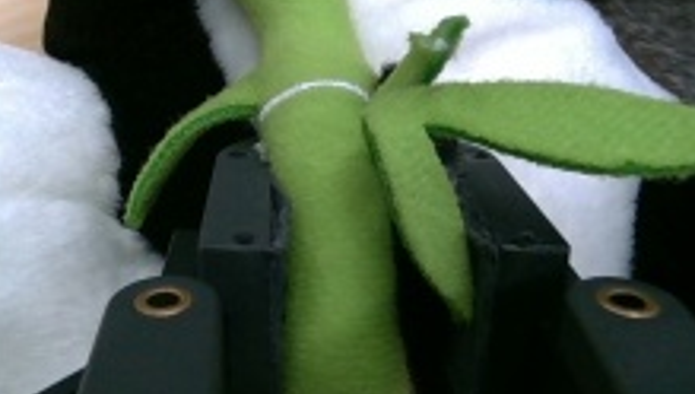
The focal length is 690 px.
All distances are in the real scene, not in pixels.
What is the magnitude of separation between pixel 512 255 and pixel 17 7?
247 mm

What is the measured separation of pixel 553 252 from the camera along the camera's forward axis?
0.08 meters

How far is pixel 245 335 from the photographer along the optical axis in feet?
0.26

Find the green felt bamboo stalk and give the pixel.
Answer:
(318, 198)

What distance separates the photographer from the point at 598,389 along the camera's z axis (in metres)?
0.07

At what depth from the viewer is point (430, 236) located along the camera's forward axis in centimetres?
8.6

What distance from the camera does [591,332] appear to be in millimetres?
70

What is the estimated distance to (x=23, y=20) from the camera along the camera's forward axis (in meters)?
0.26

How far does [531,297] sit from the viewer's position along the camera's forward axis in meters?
0.08

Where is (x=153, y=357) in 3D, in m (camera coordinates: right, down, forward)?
(-0.018, 0.015, 0.064)

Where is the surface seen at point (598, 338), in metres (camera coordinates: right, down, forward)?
(0.024, 0.014, 0.069)

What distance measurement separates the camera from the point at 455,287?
8.5 centimetres
